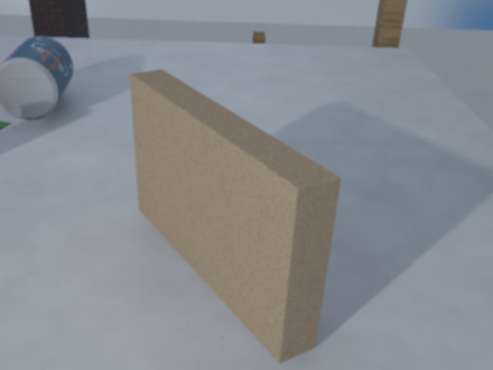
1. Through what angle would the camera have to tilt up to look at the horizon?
approx. 28 deg
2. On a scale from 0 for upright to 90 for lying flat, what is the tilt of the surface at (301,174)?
approx. 90 deg
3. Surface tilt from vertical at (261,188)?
approx. 0 deg
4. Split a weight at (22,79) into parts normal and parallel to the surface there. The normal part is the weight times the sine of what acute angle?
approx. 0 deg
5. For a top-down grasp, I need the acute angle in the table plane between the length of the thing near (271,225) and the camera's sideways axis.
approx. 57 deg
